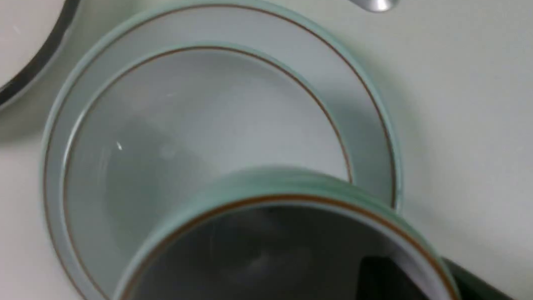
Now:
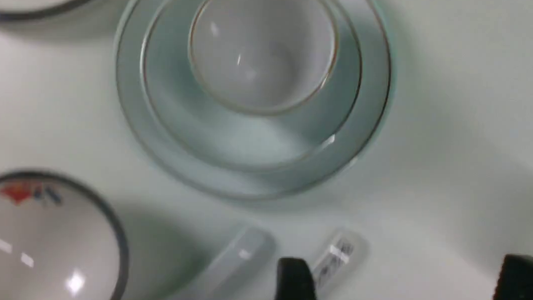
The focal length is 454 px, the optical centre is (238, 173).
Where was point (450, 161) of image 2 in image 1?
hidden
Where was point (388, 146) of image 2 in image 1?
hidden
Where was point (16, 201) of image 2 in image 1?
out of view
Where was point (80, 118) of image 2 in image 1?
[8, 258]
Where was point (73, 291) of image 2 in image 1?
out of view
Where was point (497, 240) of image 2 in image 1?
out of view
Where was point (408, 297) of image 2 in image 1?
out of view
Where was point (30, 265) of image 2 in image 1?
out of view
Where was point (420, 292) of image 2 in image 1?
out of view
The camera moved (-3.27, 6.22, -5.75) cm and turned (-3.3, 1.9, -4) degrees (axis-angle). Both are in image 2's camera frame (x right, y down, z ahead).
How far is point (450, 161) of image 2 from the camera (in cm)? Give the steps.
Same point in image 1: hidden, so can't triangulate
Depth ≈ 30.9 cm
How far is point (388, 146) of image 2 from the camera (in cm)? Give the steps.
Same point in image 1: hidden, so can't triangulate
Depth ≈ 31.0 cm
